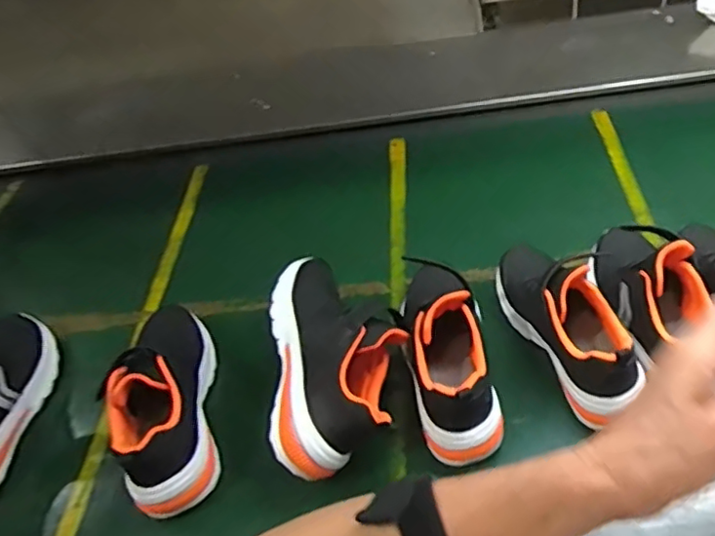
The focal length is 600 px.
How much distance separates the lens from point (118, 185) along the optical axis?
1.130 meters

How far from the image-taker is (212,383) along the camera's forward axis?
0.762m

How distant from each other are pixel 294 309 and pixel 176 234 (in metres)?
0.345

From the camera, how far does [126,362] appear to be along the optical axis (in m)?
0.685

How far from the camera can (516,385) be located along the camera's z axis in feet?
2.194

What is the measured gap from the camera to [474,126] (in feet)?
3.307

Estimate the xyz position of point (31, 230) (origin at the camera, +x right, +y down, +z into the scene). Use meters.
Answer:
(-0.510, -0.061, 1.097)

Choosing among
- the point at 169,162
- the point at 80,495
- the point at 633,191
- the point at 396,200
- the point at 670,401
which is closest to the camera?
the point at 670,401

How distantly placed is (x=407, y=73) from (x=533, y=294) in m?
0.622

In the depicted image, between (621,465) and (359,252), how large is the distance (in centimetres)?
79.8

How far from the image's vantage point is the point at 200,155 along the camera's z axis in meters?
1.104

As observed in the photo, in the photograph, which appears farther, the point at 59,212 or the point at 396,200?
the point at 59,212

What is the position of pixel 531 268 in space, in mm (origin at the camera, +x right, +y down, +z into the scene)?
(214, 0, 710)

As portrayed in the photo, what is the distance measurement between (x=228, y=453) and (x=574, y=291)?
1.452ft

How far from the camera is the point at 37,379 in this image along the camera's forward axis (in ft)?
2.620

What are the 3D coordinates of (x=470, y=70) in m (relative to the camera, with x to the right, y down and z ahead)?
(0.223, -0.385, 1.145)

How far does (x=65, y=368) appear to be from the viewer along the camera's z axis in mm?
858

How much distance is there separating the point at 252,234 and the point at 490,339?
0.476m

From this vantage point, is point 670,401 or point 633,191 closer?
point 670,401

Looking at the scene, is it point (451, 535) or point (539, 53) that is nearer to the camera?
point (451, 535)

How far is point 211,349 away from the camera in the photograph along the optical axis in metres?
0.786

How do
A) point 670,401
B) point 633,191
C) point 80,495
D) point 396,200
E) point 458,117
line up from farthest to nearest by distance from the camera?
point 458,117 → point 396,200 → point 633,191 → point 80,495 → point 670,401

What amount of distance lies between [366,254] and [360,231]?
0.135ft
